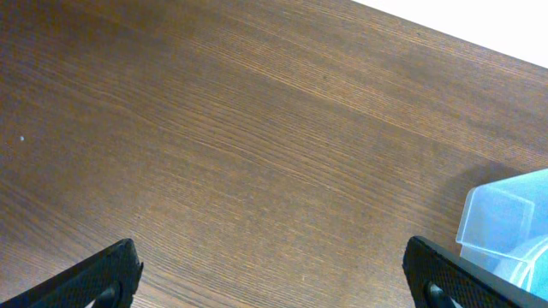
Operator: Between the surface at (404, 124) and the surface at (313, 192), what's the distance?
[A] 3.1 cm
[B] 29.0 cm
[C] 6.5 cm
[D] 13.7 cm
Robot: D
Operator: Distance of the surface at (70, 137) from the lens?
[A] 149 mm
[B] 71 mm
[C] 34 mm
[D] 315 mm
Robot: D
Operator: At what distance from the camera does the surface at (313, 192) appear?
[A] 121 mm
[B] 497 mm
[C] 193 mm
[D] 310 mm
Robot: D
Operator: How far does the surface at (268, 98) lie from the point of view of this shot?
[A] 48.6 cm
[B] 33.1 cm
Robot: B
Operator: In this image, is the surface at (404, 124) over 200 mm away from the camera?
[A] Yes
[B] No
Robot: A
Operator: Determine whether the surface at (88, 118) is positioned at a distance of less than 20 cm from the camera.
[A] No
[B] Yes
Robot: A
